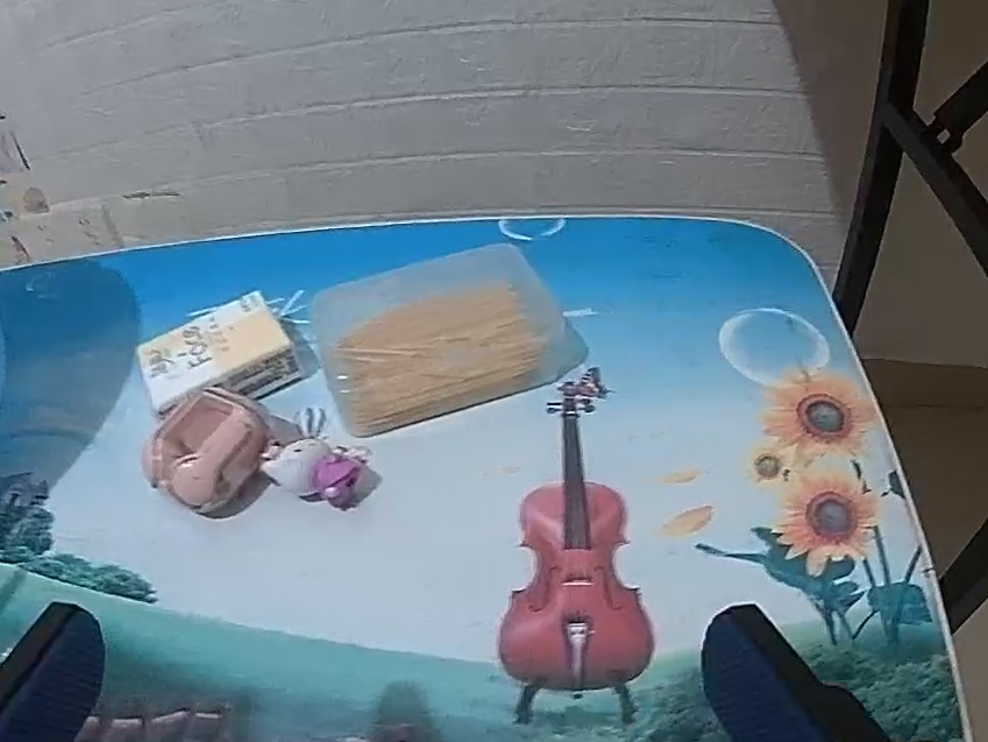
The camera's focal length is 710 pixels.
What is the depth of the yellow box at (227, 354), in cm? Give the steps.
True span ≈ 6.2 cm
Opposite edges: (146, 388), (284, 332)
Apparent span = √((284 - 146)² + (388 - 332)²) = 149 px
Distance from the camera = focal length × true span / apparent span = 710 × 6.2 / 149 = 29.5 cm
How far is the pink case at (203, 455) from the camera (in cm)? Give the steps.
True span ≈ 4.4 cm
Opposite edges: (179, 501), (236, 394)
Apparent span = √((236 - 179)² + (501 - 394)²) = 121 px
Distance from the camera = focal length × true span / apparent span = 710 × 4.4 / 121 = 25.8 cm
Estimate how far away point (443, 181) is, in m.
0.802
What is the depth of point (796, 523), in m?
0.210
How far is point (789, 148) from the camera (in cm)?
66.5
